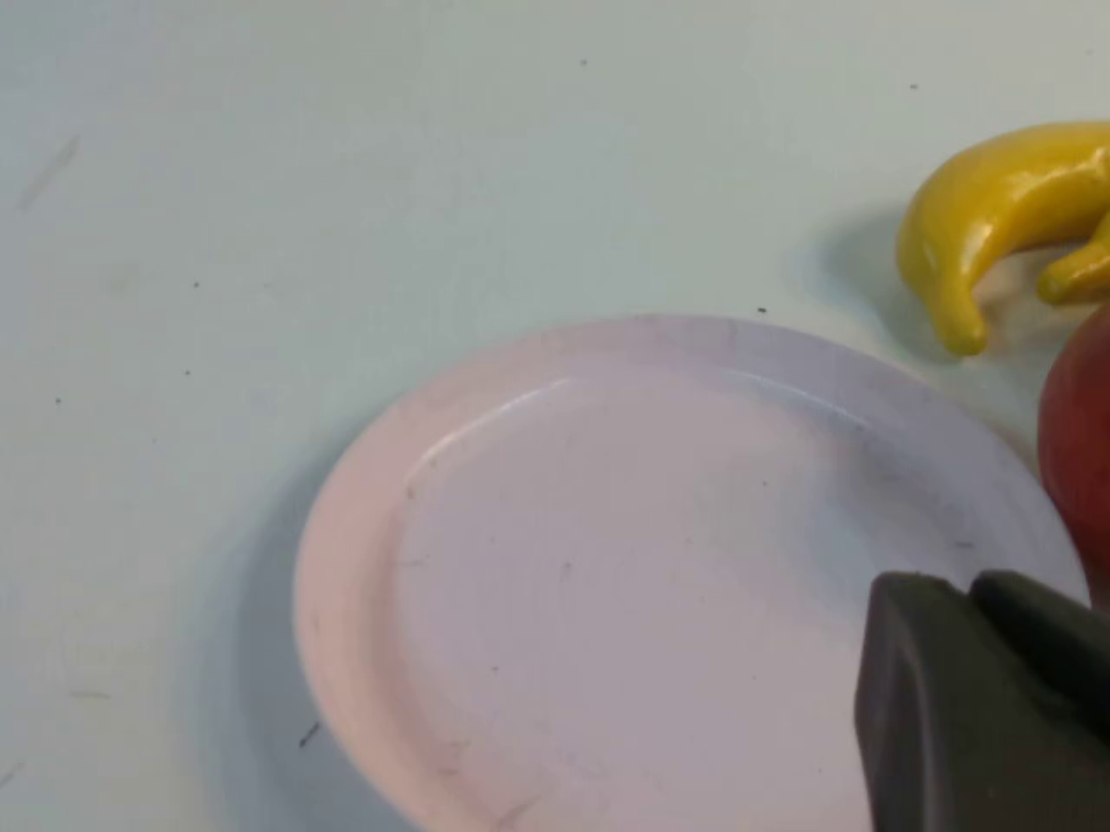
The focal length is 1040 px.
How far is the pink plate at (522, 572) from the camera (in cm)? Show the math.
True span ≈ 19.0 cm
Opposite edges: (297, 573), (1079, 573)
Apparent span = 1079 − 297 = 782 px
Depth = focal length × true span ÷ apparent span = 1040 × 19.0 ÷ 782 = 25.3 cm
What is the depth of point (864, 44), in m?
0.487
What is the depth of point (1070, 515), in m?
0.256
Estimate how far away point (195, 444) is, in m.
0.319
